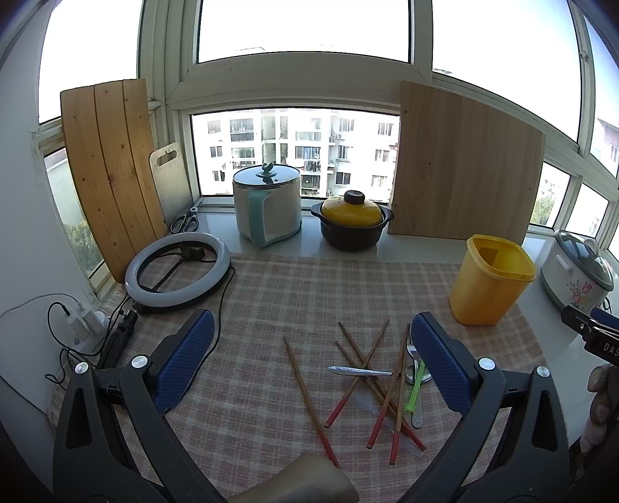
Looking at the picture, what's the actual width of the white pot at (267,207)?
About 16.2 centimeters
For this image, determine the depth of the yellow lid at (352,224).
About 51.4 centimeters
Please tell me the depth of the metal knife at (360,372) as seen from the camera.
About 28.9 centimeters
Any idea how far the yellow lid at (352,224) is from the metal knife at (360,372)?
About 31.4 centimeters
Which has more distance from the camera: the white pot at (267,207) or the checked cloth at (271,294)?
The white pot
